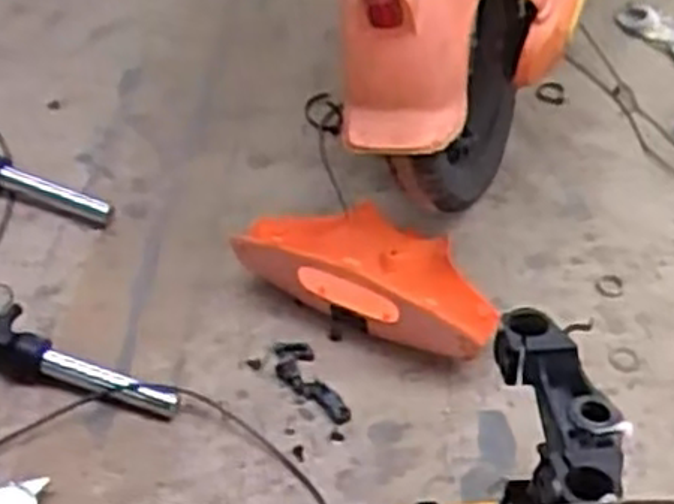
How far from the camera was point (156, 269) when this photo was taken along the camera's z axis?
1.089 m

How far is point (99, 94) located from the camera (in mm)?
1267

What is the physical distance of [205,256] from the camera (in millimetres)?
1075

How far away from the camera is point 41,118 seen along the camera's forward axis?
1237 mm

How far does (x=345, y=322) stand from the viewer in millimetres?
1058

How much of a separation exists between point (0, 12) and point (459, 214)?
67.6 centimetres

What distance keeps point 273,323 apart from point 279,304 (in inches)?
0.90

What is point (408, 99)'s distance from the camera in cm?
94.7

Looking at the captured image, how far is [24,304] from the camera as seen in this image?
105.9cm

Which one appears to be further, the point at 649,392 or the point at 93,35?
the point at 93,35

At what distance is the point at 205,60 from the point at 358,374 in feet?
1.542

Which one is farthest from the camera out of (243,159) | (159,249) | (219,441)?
(243,159)

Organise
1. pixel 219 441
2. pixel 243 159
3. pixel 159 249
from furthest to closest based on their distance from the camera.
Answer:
pixel 243 159 → pixel 159 249 → pixel 219 441

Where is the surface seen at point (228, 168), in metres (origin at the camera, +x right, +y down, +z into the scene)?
(-0.132, -0.102, 1.256)

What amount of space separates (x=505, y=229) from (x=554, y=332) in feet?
1.765

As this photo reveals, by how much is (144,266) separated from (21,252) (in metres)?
0.131

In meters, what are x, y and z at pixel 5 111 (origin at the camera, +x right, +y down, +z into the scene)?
(-0.395, -0.168, 1.238)

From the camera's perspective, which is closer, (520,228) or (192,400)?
(192,400)

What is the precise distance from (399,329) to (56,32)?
2.088 feet

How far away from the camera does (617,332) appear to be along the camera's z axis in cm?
109.9

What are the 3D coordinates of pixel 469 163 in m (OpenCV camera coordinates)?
(0.147, -0.098, 1.126)

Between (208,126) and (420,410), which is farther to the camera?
(208,126)

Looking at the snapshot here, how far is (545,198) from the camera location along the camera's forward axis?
1208 mm
